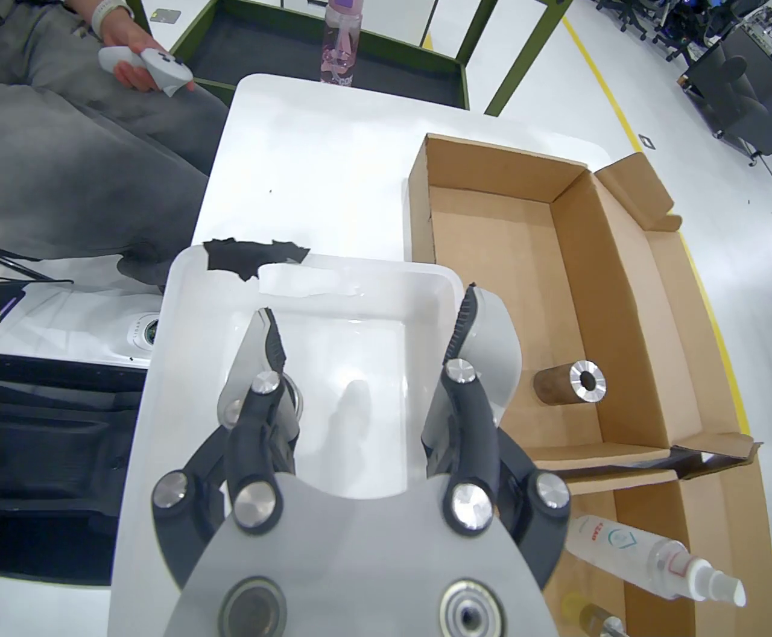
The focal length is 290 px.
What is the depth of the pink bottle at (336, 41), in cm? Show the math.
Actual span ~ 7.4 cm
Edges: (323, 40), (358, 43)
Span in pixels = sqrt((358 - 323)**2 + (43 - 40)**2) = 35 px
Depth = focal length * actual span / span in pixels = 290 * 7.4 / 35 = 61.3 cm
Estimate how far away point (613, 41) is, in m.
2.275
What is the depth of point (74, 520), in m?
0.437
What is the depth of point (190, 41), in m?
0.583
